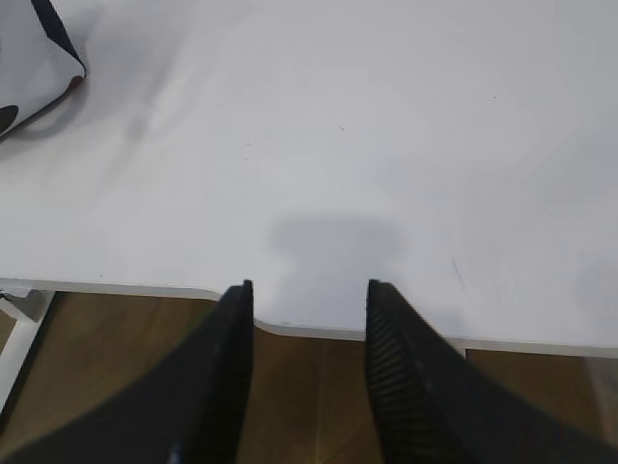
Input: How much more forward travel do the fingers need to be level with the lunch bag located at <29, 58>?
Output: 37.2 cm
Input: Give the horizontal offset in the image from the fingertips to the lunch bag located at <29, 58>.
Output: left: 25.1 cm
Input: Is moving up or moving down in the wrist cam view what aims the gripper at the lunch bag located at <29, 58>?
Output: up
